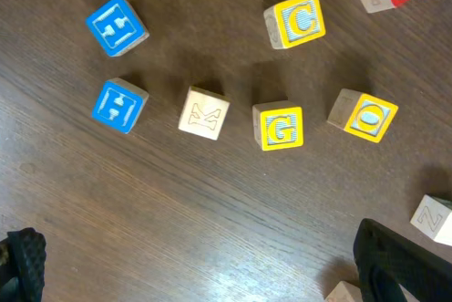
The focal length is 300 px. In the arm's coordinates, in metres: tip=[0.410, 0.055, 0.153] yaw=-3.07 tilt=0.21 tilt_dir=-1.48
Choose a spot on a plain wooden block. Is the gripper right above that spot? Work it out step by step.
Plain wooden block: pixel (205, 109)
Spot straight below the gripper: (190, 131)
Error right in the image ≈ 0.011 m
Error up in the image ≈ 0.024 m
Image right, in the arm's axes = (cos(yaw), sin(yaw)) = (cos(-3.07), sin(-3.07)) = (-0.997, -0.072)
Image up, in the arm's axes = (-sin(yaw), cos(yaw)) = (0.072, -0.997)
Move = error right · image right + error up · image up = 0.011 · (-0.997, -0.072) + 0.024 · (0.072, -0.997) = (-0.009, -0.025) m
Target = tip + move = (0.410, 0.055) + (-0.009, -0.025) = (0.401, 0.030) m
Distance to move = √((-0.009)² + (-0.025)²) = 0.027 m
Lined up (within 0.02 m)? 0.027 ≥ 0.02, so no
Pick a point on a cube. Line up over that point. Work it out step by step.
Cube: pixel (361, 113)
Spot straight below the gripper: (190, 131)
Error right in the image ≈ 0.126 m
Error up in the image ≈ 0.021 m
Image right, in the arm's axes = (cos(yaw), sin(yaw)) = (cos(-3.07), sin(-3.07)) = (-0.997, -0.072)
Image up, in the arm's axes = (-sin(yaw), cos(yaw)) = (0.072, -0.997)
Move = error right · image right + error up · image up = 0.126 · (-0.997, -0.072) + 0.021 · (0.072, -0.997) = (-0.124, -0.030) m
Target = tip + move = (0.410, 0.055) + (-0.124, -0.030) = (0.286, 0.025) m
Distance to move = √((-0.124)² + (-0.030)²) = 0.128 m
Lined up to begin with (within 0.02 m)? 0.128 ≥ 0.02, so no
